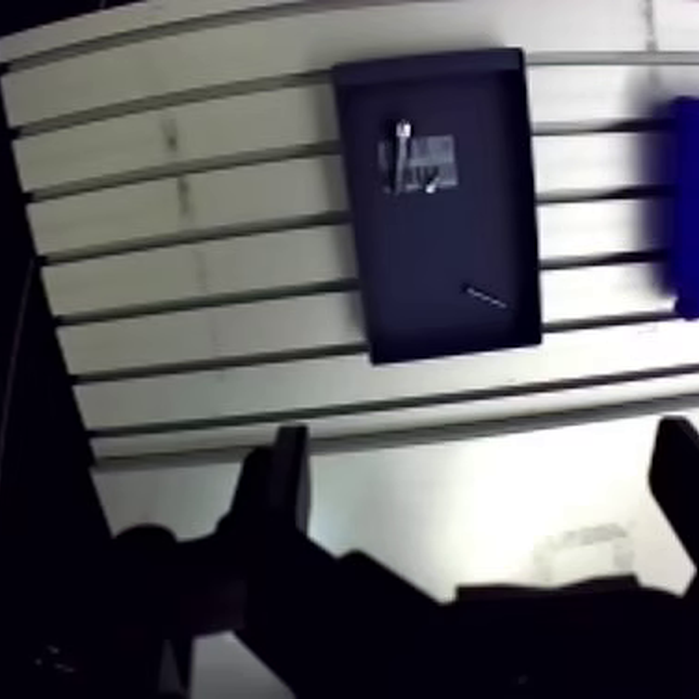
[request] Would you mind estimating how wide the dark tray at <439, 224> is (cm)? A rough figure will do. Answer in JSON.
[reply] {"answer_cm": 13}
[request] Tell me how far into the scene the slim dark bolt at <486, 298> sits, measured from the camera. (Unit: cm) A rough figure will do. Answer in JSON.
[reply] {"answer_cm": 51}
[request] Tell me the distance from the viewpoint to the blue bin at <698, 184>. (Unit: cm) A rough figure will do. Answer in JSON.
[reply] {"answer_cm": 45}
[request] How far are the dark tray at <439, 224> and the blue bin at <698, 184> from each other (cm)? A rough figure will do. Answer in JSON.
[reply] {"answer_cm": 19}
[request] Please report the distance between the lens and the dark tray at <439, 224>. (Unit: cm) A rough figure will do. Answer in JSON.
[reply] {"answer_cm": 49}
